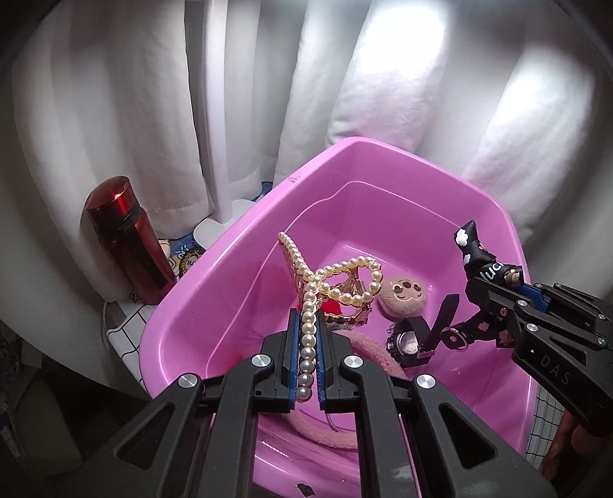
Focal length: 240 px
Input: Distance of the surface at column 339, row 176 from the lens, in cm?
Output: 28.5 centimetres
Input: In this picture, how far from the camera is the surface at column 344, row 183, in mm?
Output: 308 millimetres
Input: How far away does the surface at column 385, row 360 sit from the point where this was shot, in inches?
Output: 10.3 inches
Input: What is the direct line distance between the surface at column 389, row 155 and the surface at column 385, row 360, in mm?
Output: 268 millimetres
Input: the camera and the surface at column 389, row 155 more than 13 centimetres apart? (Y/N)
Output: Y
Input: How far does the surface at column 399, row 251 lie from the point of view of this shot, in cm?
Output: 36.9 centimetres
